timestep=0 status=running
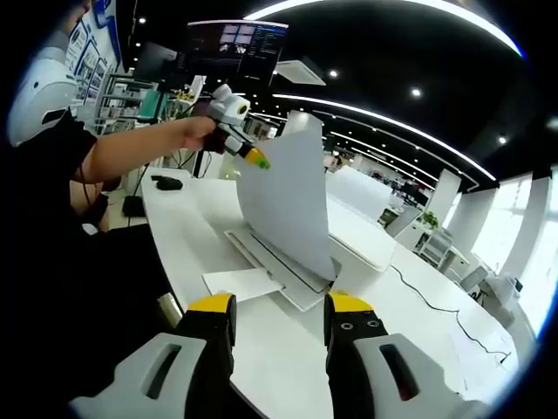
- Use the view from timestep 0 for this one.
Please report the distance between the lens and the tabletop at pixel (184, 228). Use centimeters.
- 40.7cm
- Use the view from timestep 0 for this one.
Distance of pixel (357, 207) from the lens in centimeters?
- 54.9cm
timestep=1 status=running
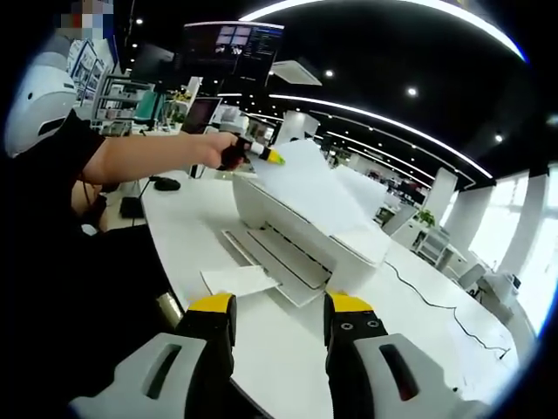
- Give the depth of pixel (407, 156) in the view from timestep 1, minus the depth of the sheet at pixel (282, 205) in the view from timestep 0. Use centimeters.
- 418.3cm
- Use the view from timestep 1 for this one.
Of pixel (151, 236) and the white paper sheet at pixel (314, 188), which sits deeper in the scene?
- The white paper sheet at pixel (314, 188)
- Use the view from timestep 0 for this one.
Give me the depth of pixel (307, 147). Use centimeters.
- 30.7cm
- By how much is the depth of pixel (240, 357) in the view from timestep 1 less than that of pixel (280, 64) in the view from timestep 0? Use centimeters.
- 224.6cm
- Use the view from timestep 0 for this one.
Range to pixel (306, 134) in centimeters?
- 30.4cm
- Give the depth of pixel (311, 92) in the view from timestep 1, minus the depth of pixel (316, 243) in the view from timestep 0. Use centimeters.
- 357.3cm
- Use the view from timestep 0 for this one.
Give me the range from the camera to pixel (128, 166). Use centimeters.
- 27.9cm
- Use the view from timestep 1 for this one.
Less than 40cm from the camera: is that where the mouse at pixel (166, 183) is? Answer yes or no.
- No
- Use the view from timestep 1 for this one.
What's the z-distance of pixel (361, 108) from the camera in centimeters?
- 363.5cm
